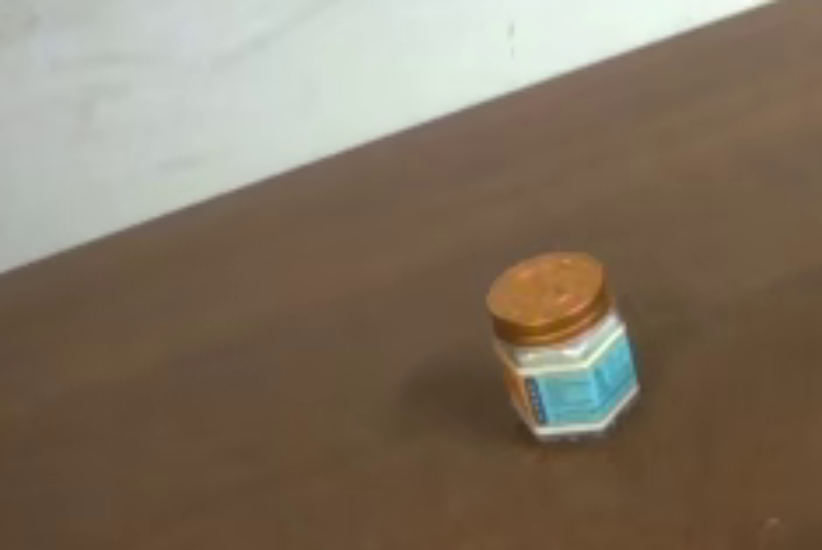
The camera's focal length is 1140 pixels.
Before I do anything, I need to know how wide the small gold-lidded jar is. Use mm. Roughly is fine.
Answer: My estimate is 40 millimetres.
Tell me the distance from the camera to the small gold-lidded jar. Use mm. Roughly is fine.
Answer: About 360 millimetres from the camera.
Tell me the actual length of the small gold-lidded jar. Use mm. Roughly is fine.
Answer: It measures roughly 61 millimetres.
